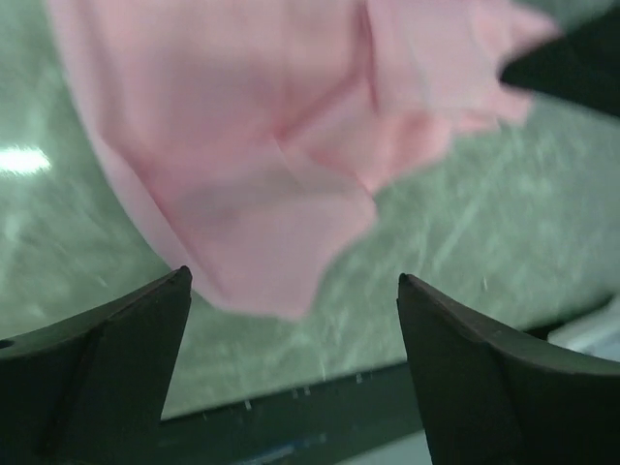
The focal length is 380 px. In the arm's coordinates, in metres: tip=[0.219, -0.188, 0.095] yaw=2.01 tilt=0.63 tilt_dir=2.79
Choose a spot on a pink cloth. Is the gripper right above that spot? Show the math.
Pink cloth: pixel (248, 123)
Spot straight below the gripper: (230, 206)
Error right in the picture ≈ 0.013 m
Error up in the picture ≈ 0.047 m
Picture right, in the arm's axes = (cos(yaw), sin(yaw)) = (cos(2.01), sin(2.01)) = (-0.425, 0.905)
Picture up, in the arm's axes = (-sin(yaw), cos(yaw)) = (-0.905, -0.425)
Move = error right × picture right + error up × picture up = 0.013 × (-0.425, 0.905) + 0.047 × (-0.905, -0.425) = (-0.048, -0.008) m
Goal = tip + move = (0.219, -0.188) + (-0.048, -0.008) = (0.171, -0.196) m
Length of the move = √((-0.048)² + (-0.008)²) = 0.049 m
Lined up (within 0.02 m)? 0.049 ≥ 0.02, so no
